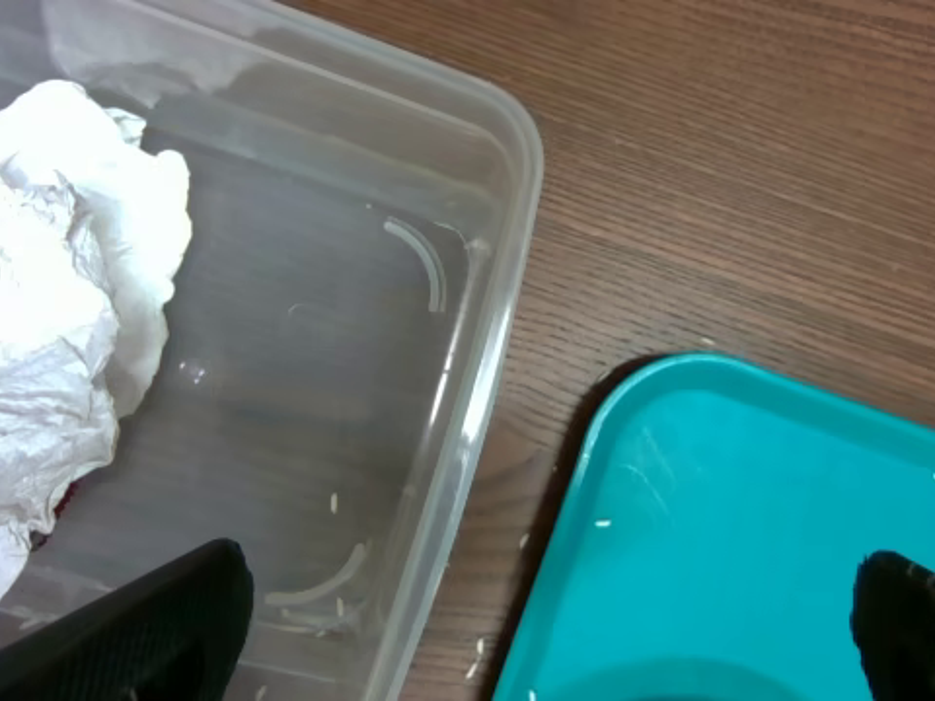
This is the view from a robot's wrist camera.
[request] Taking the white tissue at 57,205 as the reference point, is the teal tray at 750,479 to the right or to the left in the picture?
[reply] Right
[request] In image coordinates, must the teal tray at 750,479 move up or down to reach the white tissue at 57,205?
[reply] Up
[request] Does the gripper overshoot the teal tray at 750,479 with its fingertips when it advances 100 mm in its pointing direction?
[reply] No
